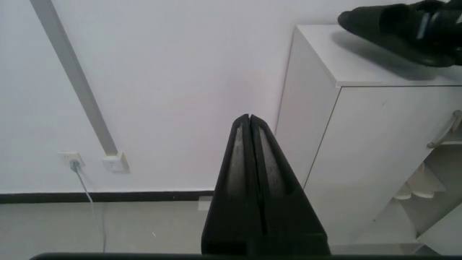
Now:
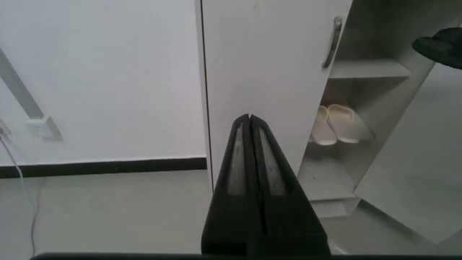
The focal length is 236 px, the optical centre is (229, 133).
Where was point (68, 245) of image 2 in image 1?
out of view
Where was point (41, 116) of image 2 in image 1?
[116, 153]
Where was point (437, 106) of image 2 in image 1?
out of view
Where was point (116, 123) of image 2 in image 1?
[185, 160]
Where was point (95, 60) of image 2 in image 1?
[179, 108]
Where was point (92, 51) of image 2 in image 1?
[178, 101]
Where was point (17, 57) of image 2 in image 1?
[108, 105]
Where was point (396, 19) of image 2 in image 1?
out of view
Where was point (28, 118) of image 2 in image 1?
[105, 155]
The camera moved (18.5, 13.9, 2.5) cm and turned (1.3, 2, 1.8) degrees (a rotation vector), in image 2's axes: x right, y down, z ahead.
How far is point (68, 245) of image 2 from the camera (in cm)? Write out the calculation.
Match in image 1: out of view, so can't triangulate
Depth ≈ 69.9 cm
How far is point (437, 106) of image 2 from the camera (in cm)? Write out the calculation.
Match in image 1: out of view, so can't triangulate
Depth ≈ 44.3 cm
